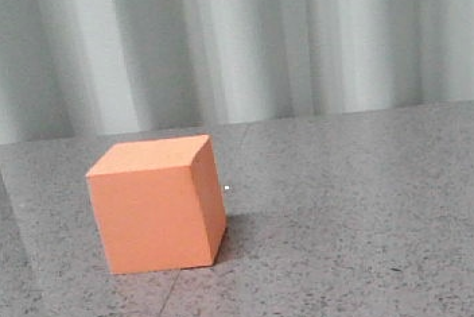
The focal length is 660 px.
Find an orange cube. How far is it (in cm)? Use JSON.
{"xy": [154, 189], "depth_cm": 36.9}
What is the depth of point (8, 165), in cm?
63.1
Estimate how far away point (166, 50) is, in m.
0.69
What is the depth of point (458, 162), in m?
0.51
